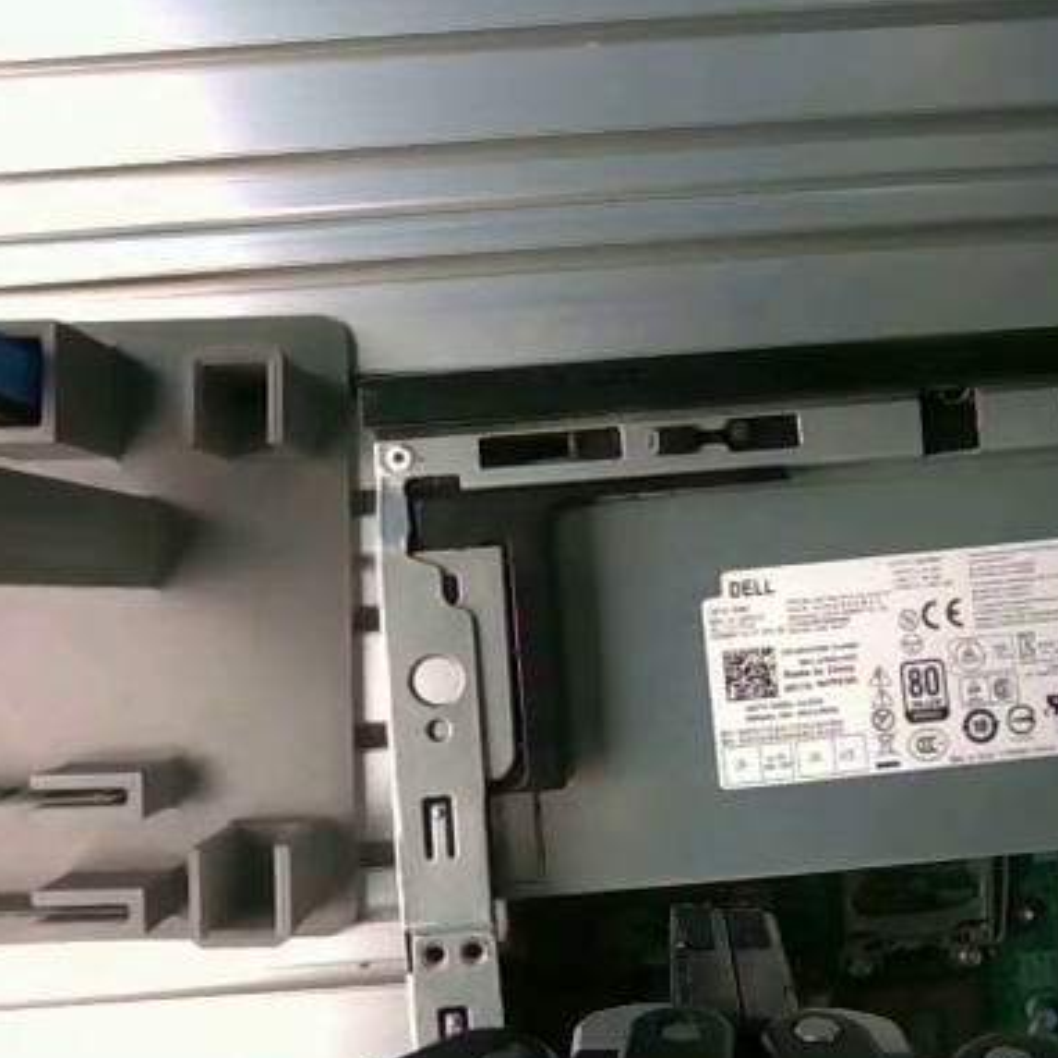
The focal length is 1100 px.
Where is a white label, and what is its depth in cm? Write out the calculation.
Location: (915, 660)
Opposite edges: (893, 558), (914, 768)
Size in pixels = √((914 - 893)² + (768 - 558)²) = 211 px
Physical size ≈ 4.2 cm
Depth = focal length × physical size / size in pixels = 1100 × 4.2 / 211 = 21.9 cm
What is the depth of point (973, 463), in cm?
21.8
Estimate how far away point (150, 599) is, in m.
0.367
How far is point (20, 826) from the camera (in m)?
0.363
